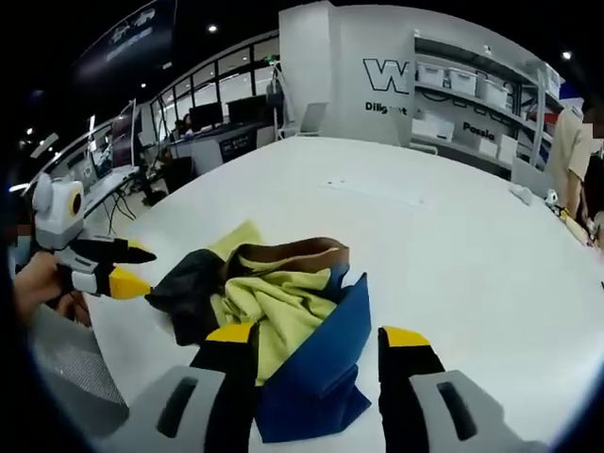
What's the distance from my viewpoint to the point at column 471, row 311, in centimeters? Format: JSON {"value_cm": 18.6}
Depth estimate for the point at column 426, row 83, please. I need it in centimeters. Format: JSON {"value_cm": 121.1}
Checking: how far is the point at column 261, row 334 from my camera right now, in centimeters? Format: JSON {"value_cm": 16.2}
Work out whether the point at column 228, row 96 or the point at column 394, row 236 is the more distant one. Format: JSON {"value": "point at column 228, row 96"}
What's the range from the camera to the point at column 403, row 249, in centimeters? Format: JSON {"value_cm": 28.9}
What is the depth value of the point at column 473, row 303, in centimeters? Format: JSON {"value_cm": 19.5}
